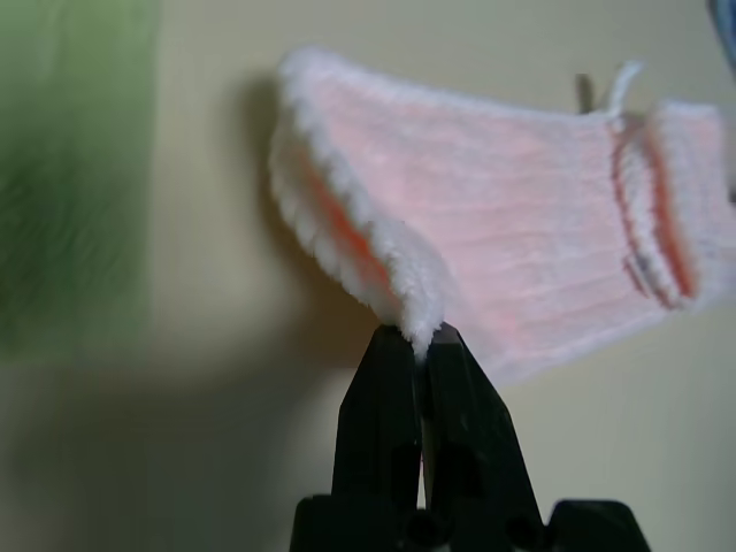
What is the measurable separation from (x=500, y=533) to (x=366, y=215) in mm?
78

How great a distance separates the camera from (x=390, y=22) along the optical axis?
204 mm

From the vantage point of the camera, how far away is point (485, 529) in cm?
6.1

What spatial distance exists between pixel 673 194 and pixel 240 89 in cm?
22.1

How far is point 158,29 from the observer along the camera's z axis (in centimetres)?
14.6

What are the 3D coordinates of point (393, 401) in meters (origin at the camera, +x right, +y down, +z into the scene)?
(0.005, 0.022, 0.085)

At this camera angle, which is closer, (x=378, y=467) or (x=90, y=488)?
(x=378, y=467)

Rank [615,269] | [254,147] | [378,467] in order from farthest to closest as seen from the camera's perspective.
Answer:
[615,269] > [254,147] > [378,467]

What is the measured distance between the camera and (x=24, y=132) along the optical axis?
12.1 centimetres

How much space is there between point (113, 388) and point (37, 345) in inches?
0.83

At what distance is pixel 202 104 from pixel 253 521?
132 mm

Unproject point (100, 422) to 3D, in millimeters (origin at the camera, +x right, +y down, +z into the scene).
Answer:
(-70, 36, 117)

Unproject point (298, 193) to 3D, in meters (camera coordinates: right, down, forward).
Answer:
(-0.020, -0.026, 0.130)

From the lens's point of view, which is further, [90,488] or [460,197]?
[460,197]

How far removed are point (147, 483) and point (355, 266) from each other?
0.262ft

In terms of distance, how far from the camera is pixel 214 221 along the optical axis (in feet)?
0.47

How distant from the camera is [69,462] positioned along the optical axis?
11.2cm

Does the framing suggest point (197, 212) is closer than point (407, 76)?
Yes

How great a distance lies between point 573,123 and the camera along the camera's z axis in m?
0.22

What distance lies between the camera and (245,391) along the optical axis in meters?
0.14

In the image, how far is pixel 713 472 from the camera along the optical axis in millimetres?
279

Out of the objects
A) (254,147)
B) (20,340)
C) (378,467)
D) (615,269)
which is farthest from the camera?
(615,269)

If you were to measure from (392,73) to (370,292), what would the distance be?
0.12m
